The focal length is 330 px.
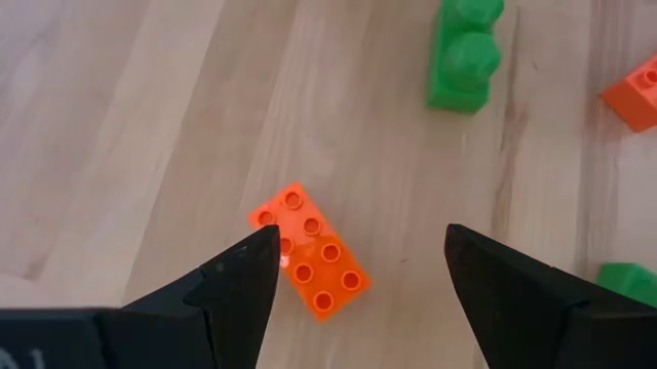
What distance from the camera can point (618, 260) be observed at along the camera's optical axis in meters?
0.18

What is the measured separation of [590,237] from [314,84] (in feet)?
0.58

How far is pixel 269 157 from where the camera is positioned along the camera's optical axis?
19.0 cm

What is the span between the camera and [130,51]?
20.3cm

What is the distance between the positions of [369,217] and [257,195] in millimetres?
63

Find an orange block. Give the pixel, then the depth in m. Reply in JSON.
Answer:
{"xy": [309, 251], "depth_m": 0.159}

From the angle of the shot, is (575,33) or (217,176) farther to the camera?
(575,33)

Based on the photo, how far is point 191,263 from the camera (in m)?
0.18

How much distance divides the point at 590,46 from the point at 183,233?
0.27 m

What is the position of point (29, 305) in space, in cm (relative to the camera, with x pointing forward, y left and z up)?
(17.6, 16.1, -6.3)

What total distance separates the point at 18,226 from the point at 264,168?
0.447 ft

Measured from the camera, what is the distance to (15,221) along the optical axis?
0.18m

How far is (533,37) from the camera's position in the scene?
209 mm

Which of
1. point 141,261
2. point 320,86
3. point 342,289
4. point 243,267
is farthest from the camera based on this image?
point 320,86

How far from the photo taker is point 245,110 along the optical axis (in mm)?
196

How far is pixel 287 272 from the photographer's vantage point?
0.16 metres

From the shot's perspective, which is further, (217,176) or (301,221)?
(217,176)

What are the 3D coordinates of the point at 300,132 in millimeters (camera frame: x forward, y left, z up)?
(193, 18, 32)
